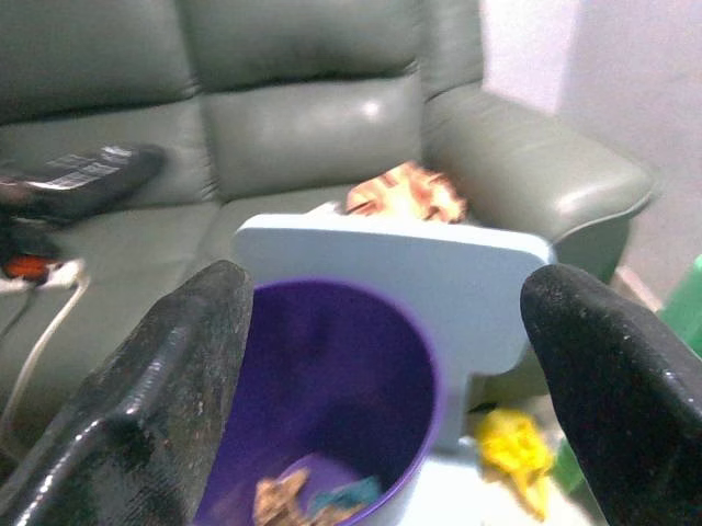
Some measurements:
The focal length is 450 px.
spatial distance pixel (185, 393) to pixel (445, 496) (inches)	26
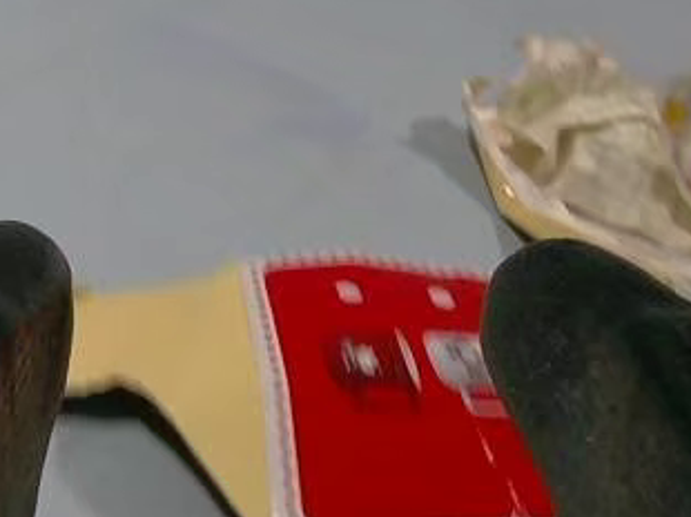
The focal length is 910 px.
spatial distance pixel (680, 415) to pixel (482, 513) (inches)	4
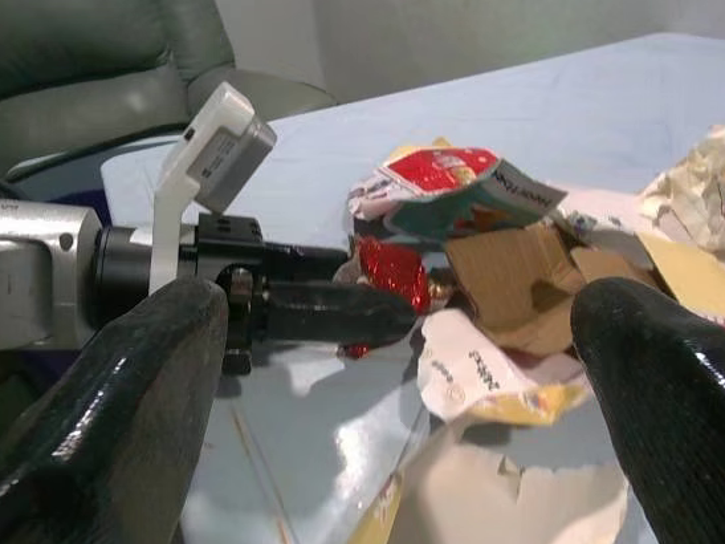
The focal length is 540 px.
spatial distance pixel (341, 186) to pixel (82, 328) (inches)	9
